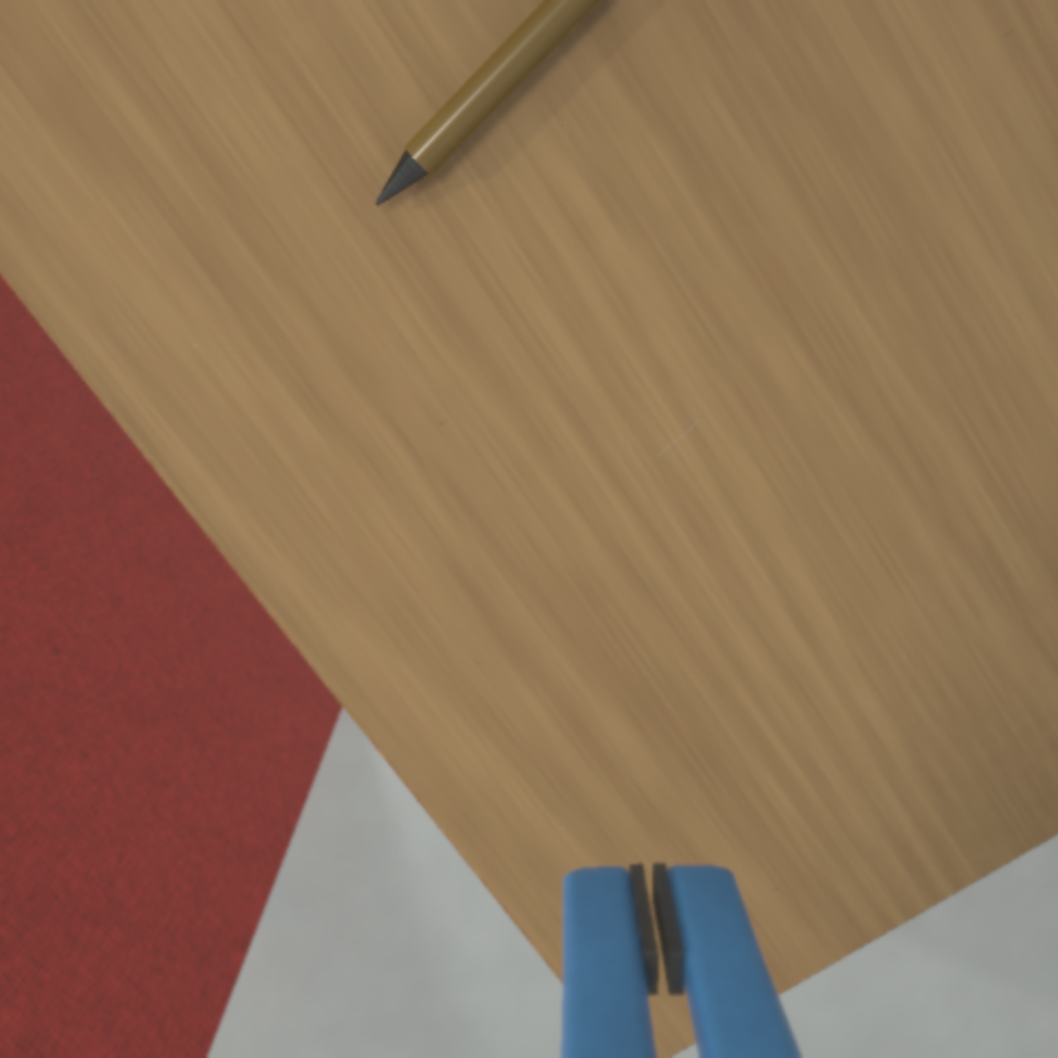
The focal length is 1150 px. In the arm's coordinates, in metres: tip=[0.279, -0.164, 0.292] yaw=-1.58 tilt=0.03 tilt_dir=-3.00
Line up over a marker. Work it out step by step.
Marker: at (486, 91)
Where the gripper would land: (568, 431)
Offset right in the picture ≈ -0.023 m
Offset up in the picture ≈ 0.101 m
Picture right, in the arm's axes = (cos(yaw), sin(yaw)) = (cos(-1.58), sin(-1.58)) = (-0.009, -1.000)
Picture up, in the arm's axes = (-sin(yaw), cos(yaw)) = (1.000, -0.009)
Move = offset right * picture right + offset up * picture up = -0.023 * (-0.009, -1.000) + 0.101 * (1.000, -0.009) = (0.101, 0.022) m
Target = tip + move = (0.279, -0.164) + (0.101, 0.022) = (0.380, -0.142) m
Distance to move = sqrt(0.101^2 + 0.022^2) = 0.103 m
Lined up before moving (within 0.02 m)? 0.103 >= 0.02, so no
